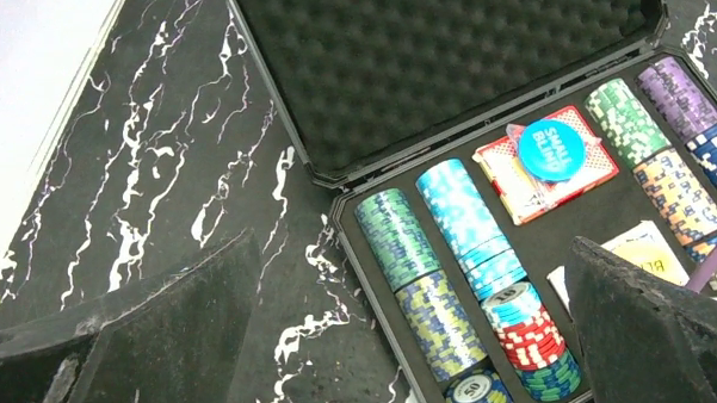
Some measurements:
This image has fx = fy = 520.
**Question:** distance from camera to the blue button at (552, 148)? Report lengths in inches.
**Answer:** approx. 15.0 in

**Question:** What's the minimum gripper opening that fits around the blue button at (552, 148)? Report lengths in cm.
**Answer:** approx. 4.9 cm

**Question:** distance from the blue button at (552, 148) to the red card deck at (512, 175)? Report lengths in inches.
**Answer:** approx. 1.4 in

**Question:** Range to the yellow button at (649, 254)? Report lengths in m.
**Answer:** approx. 0.359 m

